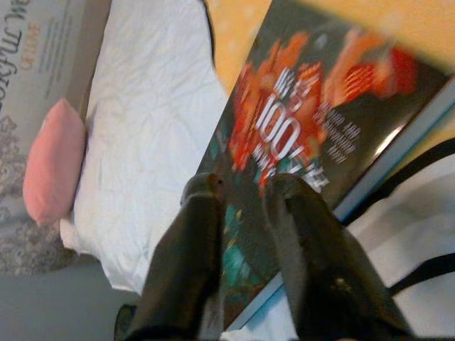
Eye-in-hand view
Question: Quick one: in the image, is the book right of the pink pillow near 55,156 or left of it? Answer in JSON.
Answer: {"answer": "right"}

Question: If a person carried the book to the pink pillow near 55,156, would they be moving it farther from the camera or closer to the camera? Answer in JSON.
Answer: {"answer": "farther"}

